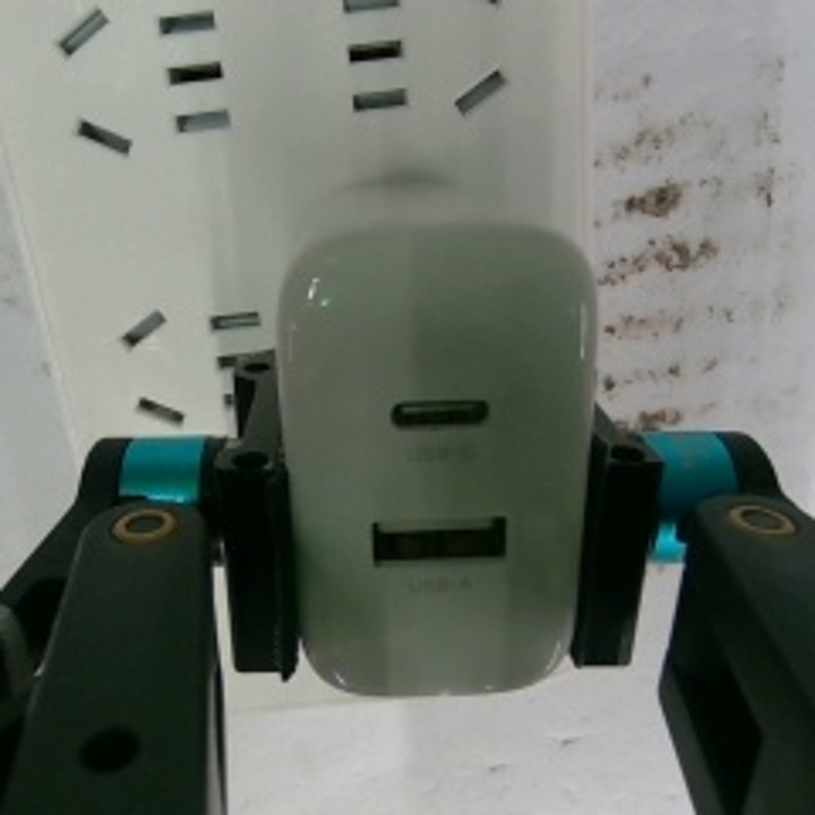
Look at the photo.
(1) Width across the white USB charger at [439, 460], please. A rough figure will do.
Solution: To grasp the white USB charger at [439, 460], the gripper must open about 3 centimetres.
